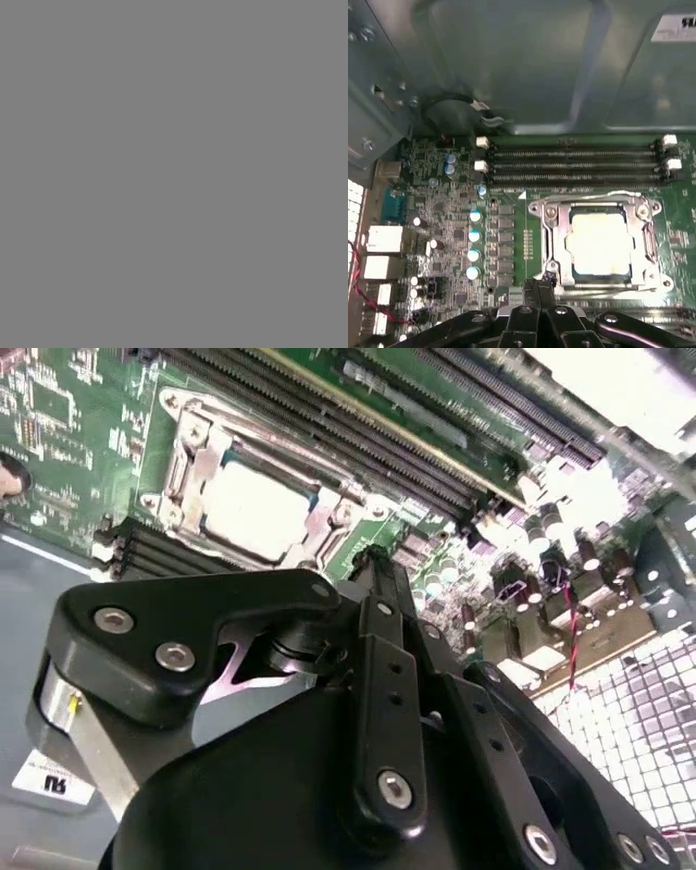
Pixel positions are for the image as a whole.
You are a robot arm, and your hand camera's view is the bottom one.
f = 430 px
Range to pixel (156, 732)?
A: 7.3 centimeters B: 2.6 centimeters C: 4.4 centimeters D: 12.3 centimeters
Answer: A
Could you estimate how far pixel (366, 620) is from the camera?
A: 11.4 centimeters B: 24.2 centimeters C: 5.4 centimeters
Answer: A
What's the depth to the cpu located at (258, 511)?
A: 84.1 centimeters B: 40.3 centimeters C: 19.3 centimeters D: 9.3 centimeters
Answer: C
